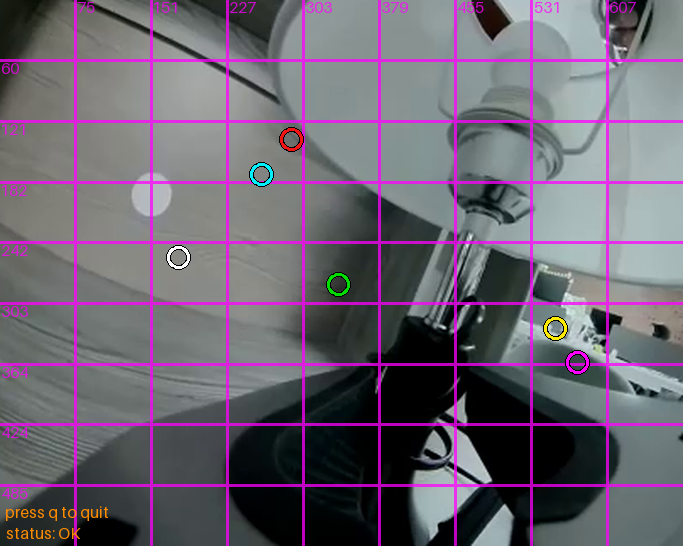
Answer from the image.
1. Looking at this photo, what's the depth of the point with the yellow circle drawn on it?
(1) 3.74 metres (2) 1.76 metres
2
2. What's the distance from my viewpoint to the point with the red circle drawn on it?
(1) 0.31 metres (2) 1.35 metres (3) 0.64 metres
1
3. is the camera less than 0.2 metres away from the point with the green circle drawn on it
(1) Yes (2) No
2
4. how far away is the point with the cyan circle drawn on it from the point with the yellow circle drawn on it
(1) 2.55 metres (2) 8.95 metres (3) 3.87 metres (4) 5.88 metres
1
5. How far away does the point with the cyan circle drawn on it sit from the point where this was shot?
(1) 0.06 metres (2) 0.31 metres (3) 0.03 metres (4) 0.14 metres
2
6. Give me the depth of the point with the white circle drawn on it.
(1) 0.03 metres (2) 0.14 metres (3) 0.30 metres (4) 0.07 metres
3
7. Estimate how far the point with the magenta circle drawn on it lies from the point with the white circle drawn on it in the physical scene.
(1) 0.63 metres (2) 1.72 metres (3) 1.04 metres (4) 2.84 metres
1
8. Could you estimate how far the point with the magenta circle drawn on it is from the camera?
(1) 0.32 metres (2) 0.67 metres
1
